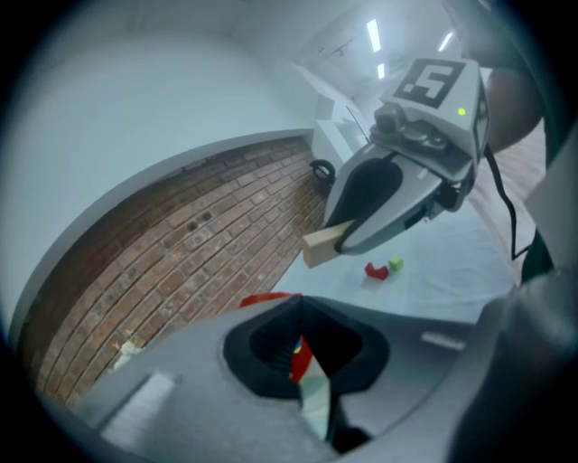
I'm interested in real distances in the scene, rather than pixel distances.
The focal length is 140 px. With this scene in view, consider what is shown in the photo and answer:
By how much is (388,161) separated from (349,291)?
37.6 cm

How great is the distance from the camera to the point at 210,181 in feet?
1.787

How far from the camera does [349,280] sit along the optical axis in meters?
0.408

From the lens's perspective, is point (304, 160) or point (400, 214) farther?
point (304, 160)

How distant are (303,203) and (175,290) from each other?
829 mm

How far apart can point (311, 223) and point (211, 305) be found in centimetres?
72.0

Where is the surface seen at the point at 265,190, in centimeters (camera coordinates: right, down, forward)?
(-16.2, -21.8, 73.1)

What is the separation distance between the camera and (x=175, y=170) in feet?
1.451

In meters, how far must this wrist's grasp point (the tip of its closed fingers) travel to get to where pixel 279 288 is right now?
0.545

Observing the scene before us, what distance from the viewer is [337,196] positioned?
0.465 ft

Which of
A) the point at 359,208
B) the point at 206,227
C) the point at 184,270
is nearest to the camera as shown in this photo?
the point at 359,208

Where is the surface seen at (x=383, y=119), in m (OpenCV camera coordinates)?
(0.076, -0.093, 0.085)

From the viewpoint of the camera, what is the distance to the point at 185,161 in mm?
419

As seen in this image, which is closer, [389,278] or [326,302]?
[326,302]

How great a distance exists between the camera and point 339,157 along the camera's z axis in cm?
106.9

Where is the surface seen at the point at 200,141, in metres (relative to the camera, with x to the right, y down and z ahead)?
(-0.357, -0.338, 0.409)

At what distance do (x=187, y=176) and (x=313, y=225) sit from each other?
2.516ft

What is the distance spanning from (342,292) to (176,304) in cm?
58.2

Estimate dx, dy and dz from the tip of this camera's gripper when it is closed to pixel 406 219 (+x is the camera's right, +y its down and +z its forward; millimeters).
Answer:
(74, -61, -27)

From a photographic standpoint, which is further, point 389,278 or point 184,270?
point 184,270

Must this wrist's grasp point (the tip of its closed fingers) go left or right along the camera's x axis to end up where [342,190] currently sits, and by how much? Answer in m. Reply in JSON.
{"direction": "right", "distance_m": 0.044}

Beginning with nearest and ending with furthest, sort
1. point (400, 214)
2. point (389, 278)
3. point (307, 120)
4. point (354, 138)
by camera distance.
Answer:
point (400, 214)
point (389, 278)
point (307, 120)
point (354, 138)

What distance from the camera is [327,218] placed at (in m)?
0.143

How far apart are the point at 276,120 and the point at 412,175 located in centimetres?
93.1

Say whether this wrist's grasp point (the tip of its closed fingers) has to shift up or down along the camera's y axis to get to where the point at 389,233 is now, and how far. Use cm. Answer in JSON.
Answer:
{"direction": "up", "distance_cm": 5.0}

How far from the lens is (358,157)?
13.2 cm

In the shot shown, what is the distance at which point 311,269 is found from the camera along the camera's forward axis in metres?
0.588
